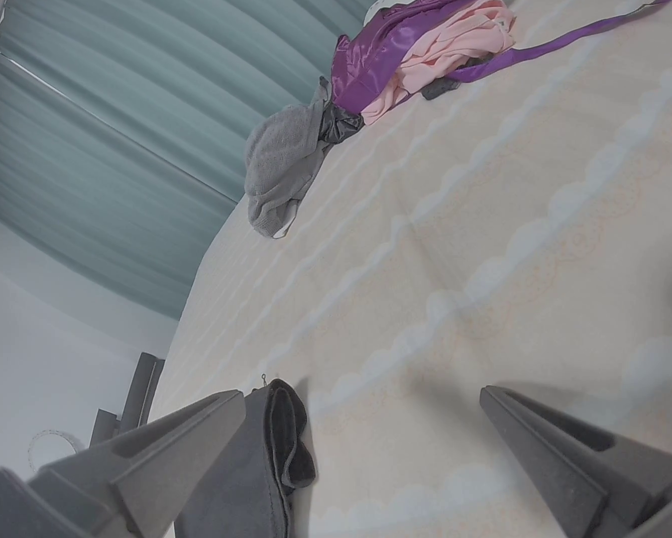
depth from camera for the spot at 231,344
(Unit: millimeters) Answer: 377 millimeters
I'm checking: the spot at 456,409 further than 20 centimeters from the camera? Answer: no
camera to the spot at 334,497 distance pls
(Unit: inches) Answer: 4.8 inches
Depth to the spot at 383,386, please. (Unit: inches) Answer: 5.4 inches
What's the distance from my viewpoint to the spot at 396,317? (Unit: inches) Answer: 6.0 inches
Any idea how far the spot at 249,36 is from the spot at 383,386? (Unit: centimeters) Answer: 162.1 centimeters
